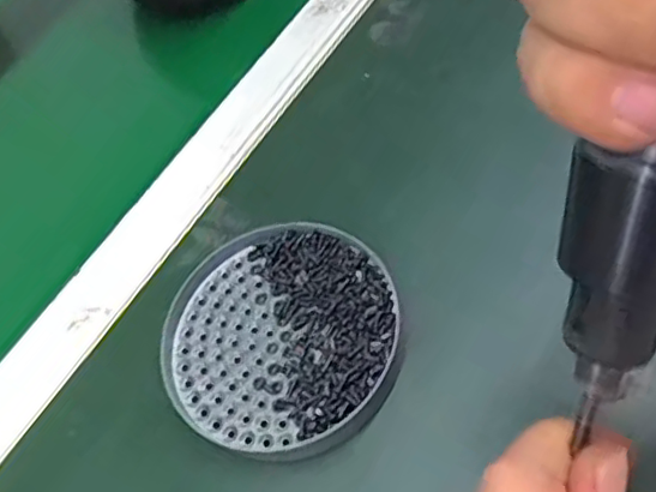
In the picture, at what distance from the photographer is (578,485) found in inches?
6.20

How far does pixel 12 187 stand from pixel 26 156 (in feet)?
0.082

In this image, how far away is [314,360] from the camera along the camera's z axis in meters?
0.332

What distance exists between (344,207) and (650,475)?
207 millimetres

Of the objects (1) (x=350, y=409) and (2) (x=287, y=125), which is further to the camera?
(2) (x=287, y=125)

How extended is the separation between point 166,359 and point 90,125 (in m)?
0.260

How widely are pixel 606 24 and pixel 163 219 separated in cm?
33.1

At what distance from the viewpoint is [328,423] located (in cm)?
31.6

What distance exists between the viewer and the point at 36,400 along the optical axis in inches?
14.68

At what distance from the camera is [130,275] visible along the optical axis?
15.56 inches

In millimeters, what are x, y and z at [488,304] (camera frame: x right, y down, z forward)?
(78, 28, 337)

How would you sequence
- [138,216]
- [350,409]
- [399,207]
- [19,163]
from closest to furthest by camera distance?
1. [350,409]
2. [399,207]
3. [138,216]
4. [19,163]

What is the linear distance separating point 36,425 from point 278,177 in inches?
6.95

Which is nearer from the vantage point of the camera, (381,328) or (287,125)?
(381,328)

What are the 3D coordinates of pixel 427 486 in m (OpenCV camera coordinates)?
(0.045, 0.107, 0.314)

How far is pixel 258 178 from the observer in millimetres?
409

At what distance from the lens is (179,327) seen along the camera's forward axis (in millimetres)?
361

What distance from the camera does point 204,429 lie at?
1.088 feet

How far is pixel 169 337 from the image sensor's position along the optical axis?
35.9cm

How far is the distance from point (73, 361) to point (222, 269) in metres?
0.090

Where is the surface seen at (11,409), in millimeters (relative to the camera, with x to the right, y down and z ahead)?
(-157, 82, 373)

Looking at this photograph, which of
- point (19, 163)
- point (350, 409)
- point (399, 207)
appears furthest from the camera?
point (19, 163)

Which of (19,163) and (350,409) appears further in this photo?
(19,163)
